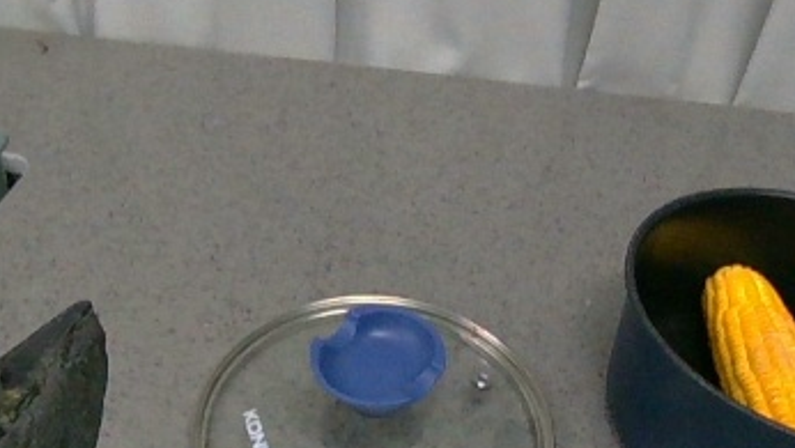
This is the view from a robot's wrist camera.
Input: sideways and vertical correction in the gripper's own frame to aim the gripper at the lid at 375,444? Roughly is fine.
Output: 2 centimetres to the left and 26 centimetres down
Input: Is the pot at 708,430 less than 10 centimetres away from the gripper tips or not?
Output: no
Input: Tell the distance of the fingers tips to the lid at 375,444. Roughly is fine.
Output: about 35 centimetres
